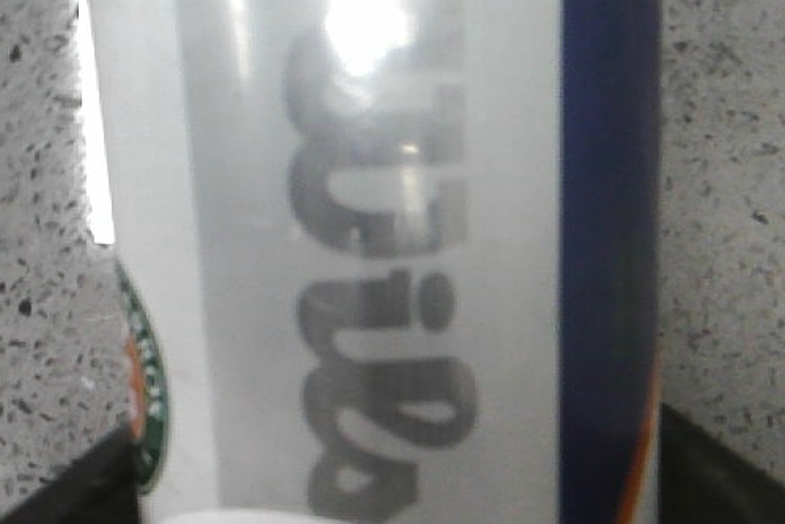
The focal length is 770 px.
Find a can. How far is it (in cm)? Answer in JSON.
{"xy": [379, 106], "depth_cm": 7.3}
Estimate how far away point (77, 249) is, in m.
0.130
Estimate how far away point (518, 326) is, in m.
0.077
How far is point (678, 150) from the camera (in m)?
0.140
